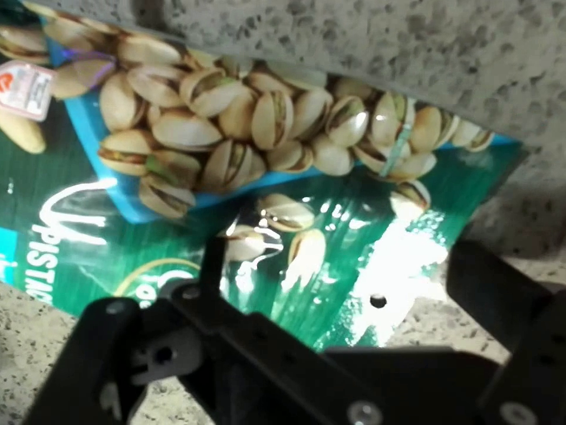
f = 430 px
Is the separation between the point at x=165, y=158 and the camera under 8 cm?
nope
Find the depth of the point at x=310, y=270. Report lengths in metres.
0.140
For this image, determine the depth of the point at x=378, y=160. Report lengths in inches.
5.1
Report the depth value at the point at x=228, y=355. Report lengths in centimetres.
9.0
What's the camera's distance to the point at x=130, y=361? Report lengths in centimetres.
10.8
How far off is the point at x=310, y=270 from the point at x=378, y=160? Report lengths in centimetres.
4.0
